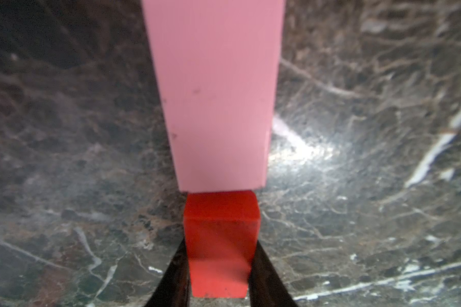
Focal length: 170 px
lateral delta fingertips to the red foot block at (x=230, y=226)
In millimeters, please. -> 4 right
Vertical misalignment, gripper frame, to the red foot block: how much and which way? In millimeters, please. -> 35 up
